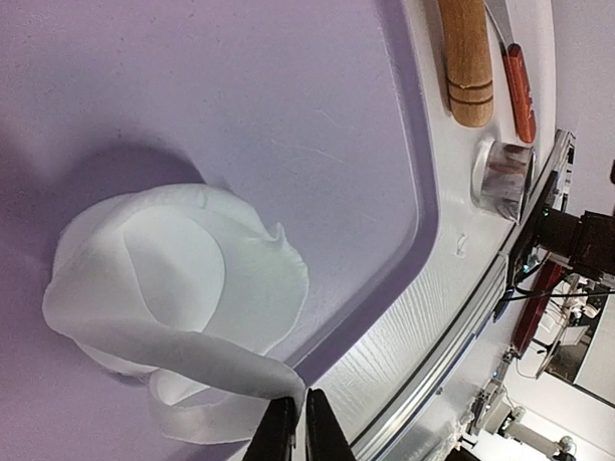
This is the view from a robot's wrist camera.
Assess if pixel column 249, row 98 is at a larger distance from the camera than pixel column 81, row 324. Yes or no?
Yes.
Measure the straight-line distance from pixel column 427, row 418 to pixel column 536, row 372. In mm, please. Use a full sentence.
The distance from pixel column 427, row 418 to pixel column 536, row 372 is 2496 mm.
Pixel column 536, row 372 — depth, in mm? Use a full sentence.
From where the picture was taken, pixel column 536, row 372 is about 2131 mm away.
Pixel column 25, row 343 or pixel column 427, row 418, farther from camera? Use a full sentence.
Between pixel column 25, row 343 and pixel column 427, row 418, the object deeper in the scene is pixel column 427, row 418.
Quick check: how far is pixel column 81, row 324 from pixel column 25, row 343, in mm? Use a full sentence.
Measured in 3D, the distance from pixel column 81, row 324 to pixel column 25, row 343 is 40 mm.
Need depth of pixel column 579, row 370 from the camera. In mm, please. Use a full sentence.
The camera is separated from pixel column 579, row 370 by 2783 mm.
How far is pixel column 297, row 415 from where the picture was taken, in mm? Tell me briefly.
The camera depth at pixel column 297, row 415 is 83 mm.
